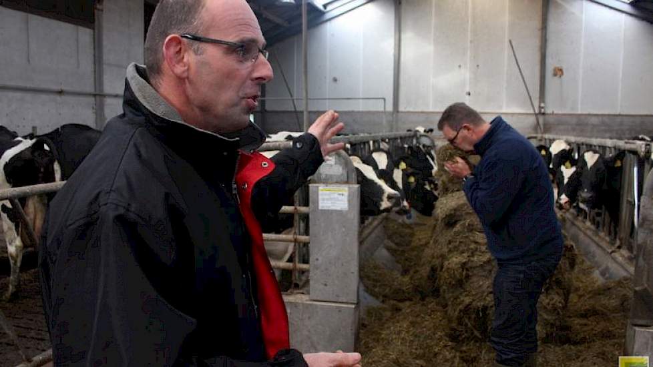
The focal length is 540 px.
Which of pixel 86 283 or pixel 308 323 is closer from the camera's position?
pixel 86 283

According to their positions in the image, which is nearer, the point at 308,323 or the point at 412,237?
the point at 308,323

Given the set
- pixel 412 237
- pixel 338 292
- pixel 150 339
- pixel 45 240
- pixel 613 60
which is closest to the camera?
pixel 150 339

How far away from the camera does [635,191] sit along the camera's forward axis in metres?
5.24

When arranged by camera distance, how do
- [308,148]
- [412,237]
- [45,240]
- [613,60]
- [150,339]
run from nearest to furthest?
[150,339]
[45,240]
[308,148]
[412,237]
[613,60]

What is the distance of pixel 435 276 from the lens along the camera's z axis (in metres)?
5.29

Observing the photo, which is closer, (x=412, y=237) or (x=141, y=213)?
(x=141, y=213)

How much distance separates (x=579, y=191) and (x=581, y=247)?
0.90 metres

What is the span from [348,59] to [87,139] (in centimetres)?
1197

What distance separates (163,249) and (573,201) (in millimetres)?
7048

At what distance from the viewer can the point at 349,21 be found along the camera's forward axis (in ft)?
53.3

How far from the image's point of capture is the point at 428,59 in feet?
51.5

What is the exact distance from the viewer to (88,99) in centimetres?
946

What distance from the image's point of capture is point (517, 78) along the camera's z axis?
15047 mm

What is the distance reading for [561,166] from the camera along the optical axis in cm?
788

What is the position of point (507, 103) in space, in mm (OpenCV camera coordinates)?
(5110, -2249, 15195)

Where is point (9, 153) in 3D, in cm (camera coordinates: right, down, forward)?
(-297, -28, 504)

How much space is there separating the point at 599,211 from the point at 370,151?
10.0 feet

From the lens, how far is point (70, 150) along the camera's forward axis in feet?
16.9

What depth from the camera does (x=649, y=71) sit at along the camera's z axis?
47.6 feet

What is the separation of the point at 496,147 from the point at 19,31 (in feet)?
25.1

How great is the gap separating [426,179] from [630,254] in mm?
2858

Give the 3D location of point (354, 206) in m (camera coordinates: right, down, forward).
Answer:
(0.20, 0.17, 3.89)
